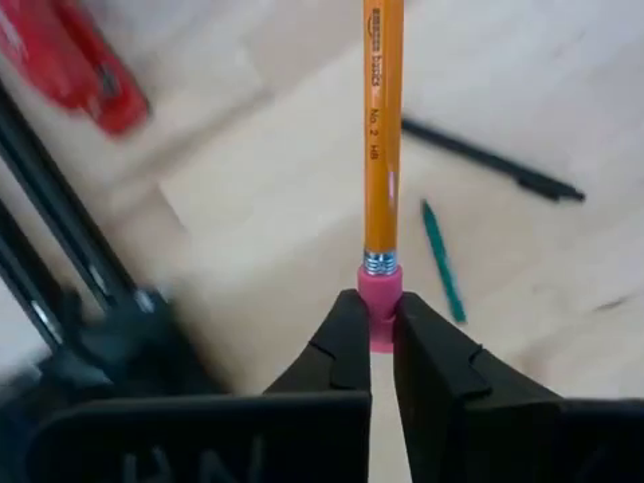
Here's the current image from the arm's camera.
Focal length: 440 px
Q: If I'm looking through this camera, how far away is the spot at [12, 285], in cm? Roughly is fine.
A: 33 cm.
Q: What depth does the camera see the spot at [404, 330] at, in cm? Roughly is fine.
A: 8 cm.
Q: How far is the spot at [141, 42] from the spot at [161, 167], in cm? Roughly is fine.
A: 9 cm.
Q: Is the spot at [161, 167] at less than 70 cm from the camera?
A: Yes.
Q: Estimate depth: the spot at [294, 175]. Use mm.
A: 303 mm.
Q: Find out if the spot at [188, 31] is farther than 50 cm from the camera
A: No.
